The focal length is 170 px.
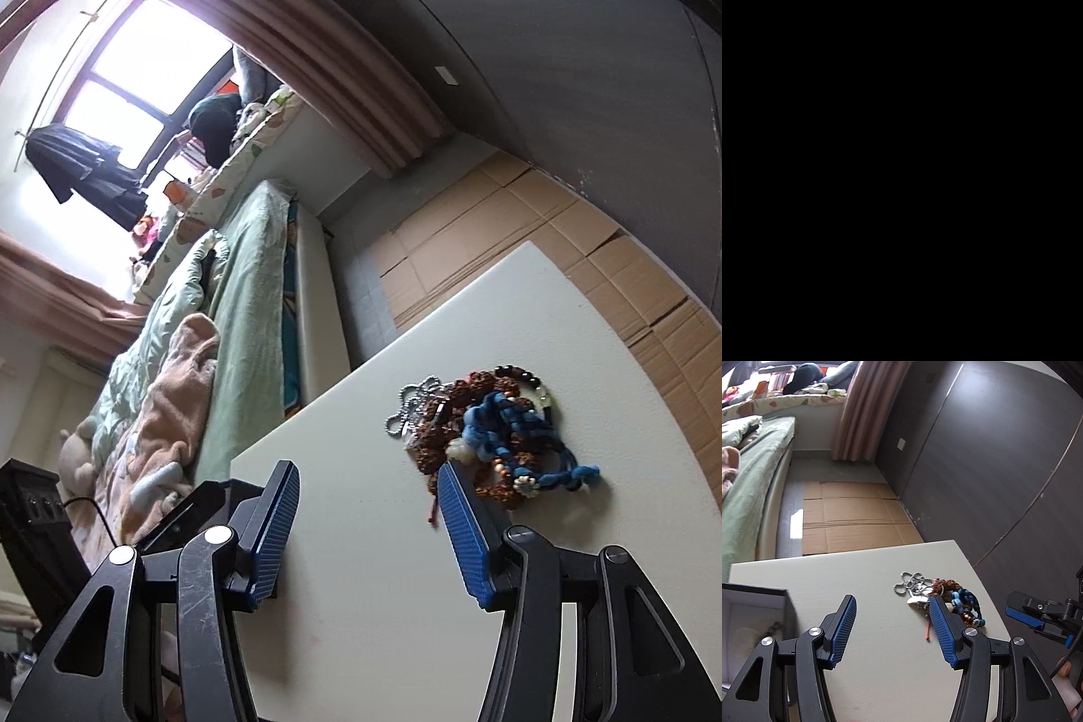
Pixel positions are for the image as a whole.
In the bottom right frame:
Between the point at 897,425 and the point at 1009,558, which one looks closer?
the point at 1009,558

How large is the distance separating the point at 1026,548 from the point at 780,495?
111.1cm

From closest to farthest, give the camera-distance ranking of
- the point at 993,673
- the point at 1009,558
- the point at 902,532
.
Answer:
the point at 993,673 < the point at 1009,558 < the point at 902,532

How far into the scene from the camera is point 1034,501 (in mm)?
463

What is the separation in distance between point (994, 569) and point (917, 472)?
0.74 m

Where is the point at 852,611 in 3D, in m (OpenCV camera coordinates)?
(-0.031, 0.043, 0.096)

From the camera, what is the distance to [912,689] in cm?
15.1

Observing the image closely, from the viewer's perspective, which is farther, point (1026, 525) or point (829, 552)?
point (829, 552)

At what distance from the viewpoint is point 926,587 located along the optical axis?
266 millimetres

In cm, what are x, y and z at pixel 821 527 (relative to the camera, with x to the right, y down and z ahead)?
(-42.5, -8.1, 83.5)

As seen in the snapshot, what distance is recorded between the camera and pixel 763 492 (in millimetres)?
377

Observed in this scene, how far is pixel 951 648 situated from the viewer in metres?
0.07

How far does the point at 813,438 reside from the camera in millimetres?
1170

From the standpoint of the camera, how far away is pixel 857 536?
0.88m

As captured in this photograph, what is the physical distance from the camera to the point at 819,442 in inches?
48.28

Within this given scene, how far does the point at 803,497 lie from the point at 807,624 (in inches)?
39.59

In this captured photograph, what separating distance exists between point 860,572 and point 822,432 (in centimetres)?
150.7
